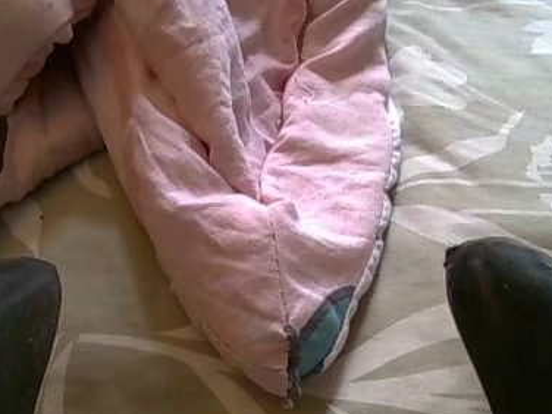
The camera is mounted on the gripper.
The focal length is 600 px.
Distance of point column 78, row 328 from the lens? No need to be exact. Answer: 183 mm.
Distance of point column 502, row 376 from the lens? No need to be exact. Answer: 88 mm.
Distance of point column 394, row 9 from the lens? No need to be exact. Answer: 268 mm.
